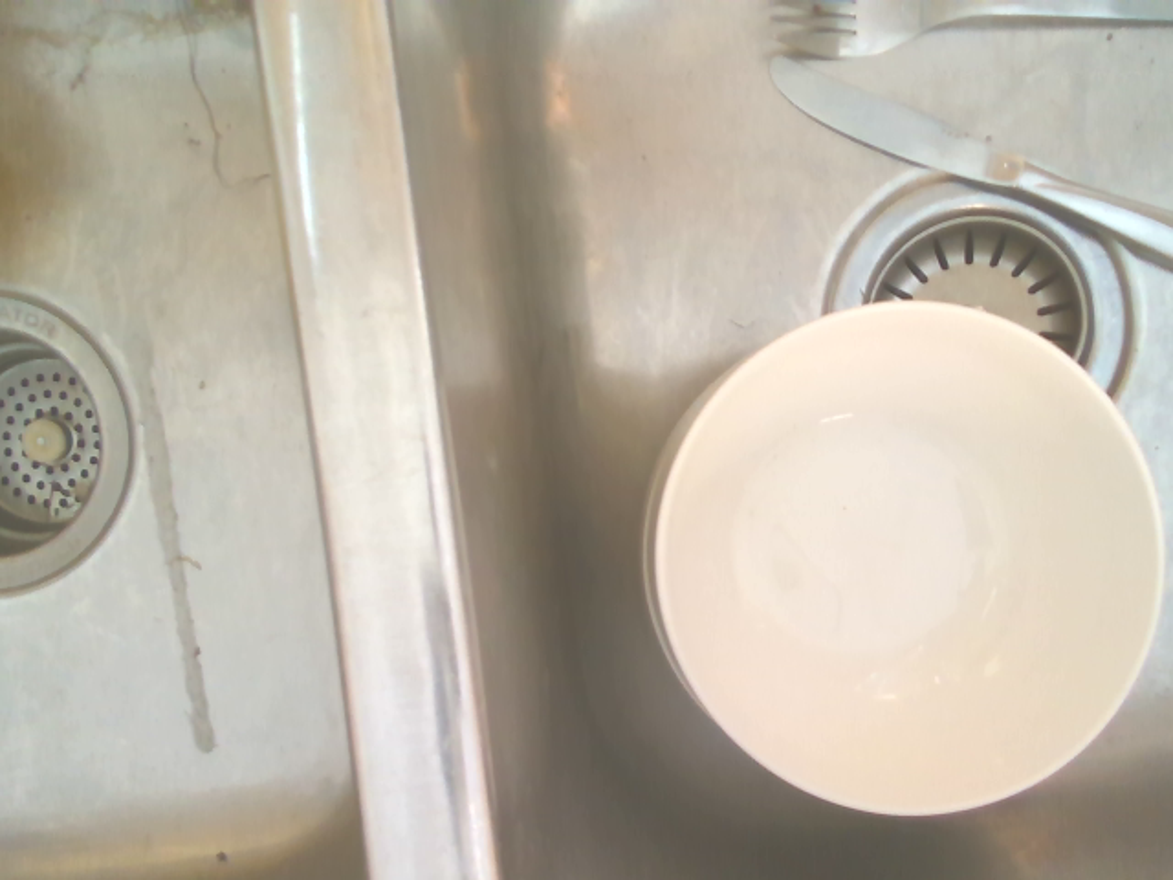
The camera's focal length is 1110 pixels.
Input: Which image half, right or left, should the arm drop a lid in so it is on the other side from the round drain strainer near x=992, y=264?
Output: left
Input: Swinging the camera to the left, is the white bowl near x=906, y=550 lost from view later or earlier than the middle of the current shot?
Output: earlier
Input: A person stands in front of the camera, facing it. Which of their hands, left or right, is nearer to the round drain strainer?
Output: left
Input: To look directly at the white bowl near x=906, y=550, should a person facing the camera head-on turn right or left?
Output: left
